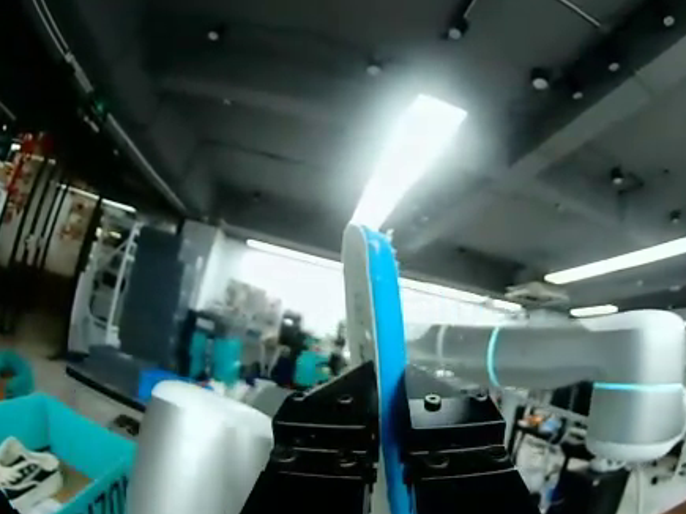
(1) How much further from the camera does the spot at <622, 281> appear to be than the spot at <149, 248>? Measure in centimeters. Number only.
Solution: 177
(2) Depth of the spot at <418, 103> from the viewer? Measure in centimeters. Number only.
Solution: 142
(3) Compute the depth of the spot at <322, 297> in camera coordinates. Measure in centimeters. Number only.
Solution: 478
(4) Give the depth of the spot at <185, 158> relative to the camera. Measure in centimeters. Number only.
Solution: 332
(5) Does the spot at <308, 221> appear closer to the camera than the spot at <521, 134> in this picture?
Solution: no
